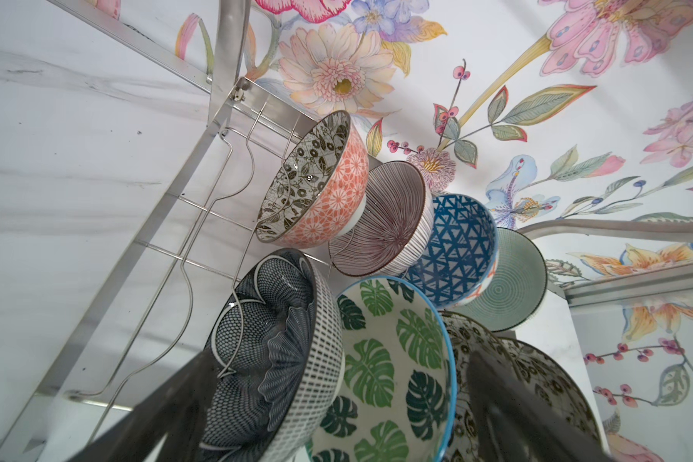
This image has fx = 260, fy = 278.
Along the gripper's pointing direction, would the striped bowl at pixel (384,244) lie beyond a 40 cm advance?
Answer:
No.
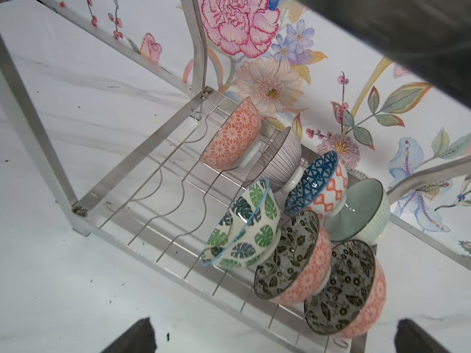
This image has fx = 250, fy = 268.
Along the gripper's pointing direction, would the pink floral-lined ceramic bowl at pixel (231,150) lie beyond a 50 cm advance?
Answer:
No.
